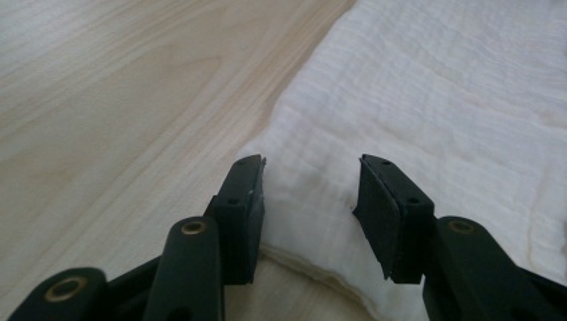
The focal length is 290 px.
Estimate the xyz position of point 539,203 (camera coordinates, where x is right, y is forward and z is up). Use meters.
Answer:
(0.126, 0.141, -0.021)

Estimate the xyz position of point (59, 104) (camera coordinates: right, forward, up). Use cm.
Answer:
(-9.1, 11.7, 2.3)

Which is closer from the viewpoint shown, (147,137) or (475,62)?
(147,137)

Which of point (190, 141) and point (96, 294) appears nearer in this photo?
point (96, 294)

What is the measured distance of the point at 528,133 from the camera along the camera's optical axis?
0.160 metres

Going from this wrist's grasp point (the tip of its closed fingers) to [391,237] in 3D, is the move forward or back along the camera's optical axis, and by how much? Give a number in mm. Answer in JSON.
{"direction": "back", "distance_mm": 39}

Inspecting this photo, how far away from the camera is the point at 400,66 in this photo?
0.158 metres

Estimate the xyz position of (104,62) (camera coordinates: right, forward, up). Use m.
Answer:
(-0.080, 0.129, 0.044)

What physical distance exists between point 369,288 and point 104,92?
133 millimetres

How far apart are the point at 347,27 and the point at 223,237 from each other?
13.6 centimetres

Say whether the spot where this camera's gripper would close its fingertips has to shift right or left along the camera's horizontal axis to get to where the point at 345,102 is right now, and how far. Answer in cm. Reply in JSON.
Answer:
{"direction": "right", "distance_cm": 1.9}

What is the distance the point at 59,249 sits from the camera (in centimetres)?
9.6

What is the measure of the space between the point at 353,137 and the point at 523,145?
10.2 centimetres

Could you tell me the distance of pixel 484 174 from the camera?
14.3 centimetres

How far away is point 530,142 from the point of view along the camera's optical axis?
157 mm

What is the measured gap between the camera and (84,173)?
10.8 centimetres

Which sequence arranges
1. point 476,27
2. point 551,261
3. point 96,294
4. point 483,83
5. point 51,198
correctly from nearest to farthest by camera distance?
point 96,294, point 51,198, point 551,261, point 483,83, point 476,27

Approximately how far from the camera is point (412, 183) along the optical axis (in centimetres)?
7.9

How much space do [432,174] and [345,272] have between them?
0.212ft

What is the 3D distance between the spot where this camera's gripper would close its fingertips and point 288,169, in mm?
10

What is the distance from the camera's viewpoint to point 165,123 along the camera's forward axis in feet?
0.402

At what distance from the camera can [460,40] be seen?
0.182 m

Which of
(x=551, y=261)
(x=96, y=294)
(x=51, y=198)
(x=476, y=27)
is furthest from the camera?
(x=476, y=27)

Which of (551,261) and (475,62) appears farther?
(475,62)

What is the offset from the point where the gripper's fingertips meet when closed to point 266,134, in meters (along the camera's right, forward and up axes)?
(-0.017, 0.012, 0.019)

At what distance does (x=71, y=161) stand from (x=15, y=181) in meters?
0.018

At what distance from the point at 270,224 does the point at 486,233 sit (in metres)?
0.064
